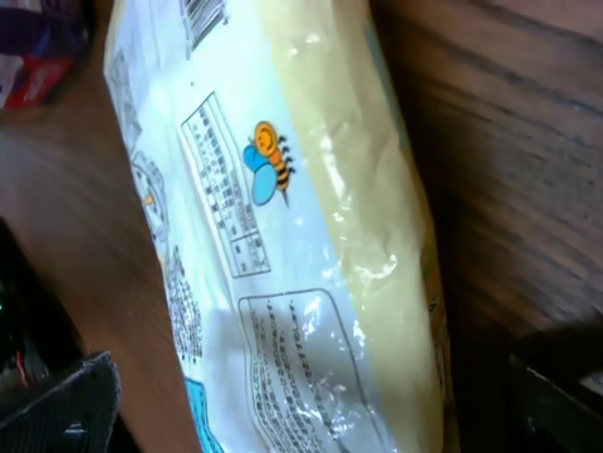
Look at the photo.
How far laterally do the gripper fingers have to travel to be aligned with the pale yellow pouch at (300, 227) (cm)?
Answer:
0.1 centimeters to the left
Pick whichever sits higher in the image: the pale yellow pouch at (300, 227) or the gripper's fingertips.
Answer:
the pale yellow pouch at (300, 227)
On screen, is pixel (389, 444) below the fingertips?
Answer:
yes
